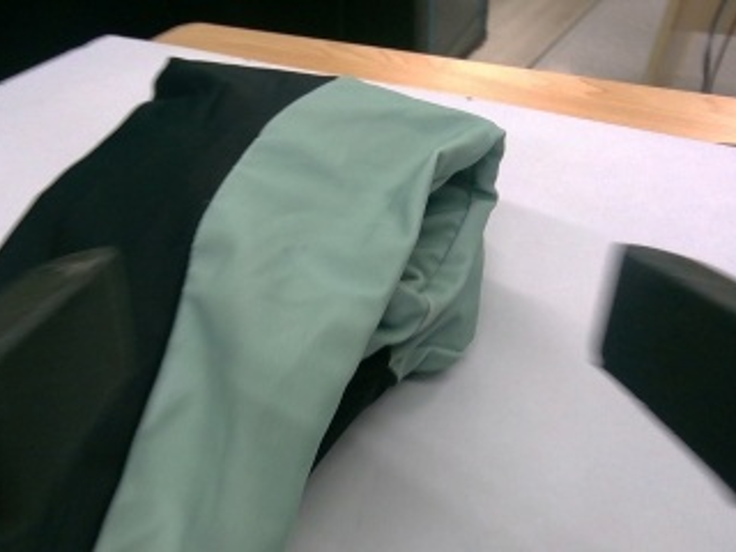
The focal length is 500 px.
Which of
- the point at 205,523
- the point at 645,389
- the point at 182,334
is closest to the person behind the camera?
the point at 645,389

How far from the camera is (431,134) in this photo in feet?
0.541

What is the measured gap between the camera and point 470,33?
185.9cm

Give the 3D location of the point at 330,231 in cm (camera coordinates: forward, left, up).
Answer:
(14.5, 1.1, 1.3)

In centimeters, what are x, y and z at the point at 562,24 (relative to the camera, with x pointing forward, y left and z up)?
(221.1, -82.8, 108.2)

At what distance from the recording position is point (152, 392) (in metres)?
0.130

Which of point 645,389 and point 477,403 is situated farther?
point 477,403

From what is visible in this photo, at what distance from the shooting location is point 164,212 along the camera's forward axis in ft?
0.491

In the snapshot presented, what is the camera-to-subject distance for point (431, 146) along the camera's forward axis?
0.160 m

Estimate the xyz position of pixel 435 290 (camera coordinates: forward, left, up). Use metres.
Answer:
(0.160, -0.021, -0.005)

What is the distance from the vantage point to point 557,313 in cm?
20.4

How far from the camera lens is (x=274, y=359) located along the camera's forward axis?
4.82 inches

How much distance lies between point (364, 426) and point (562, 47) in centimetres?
223.6

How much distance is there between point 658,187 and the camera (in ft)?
0.843

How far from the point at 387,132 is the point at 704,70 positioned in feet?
4.666

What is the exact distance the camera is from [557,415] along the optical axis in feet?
0.568

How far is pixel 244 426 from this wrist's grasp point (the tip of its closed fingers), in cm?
4.0

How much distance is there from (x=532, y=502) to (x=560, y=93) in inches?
12.28

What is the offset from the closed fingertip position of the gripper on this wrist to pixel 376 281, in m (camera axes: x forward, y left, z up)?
(0.023, -0.003, 0.007)

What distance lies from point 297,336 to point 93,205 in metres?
0.090

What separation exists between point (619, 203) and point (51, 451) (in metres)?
0.255

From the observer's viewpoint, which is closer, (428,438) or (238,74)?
(428,438)

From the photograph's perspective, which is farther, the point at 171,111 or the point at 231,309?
the point at 171,111

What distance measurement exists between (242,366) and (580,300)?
0.145m

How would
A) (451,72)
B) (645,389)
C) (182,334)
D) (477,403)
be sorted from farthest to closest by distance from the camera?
(451,72)
(477,403)
(182,334)
(645,389)

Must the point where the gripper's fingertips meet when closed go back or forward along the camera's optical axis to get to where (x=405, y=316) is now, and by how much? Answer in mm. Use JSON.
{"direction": "forward", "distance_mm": 36}

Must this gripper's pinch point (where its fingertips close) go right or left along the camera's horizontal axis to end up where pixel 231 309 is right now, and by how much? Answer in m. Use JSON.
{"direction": "left", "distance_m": 0.035}
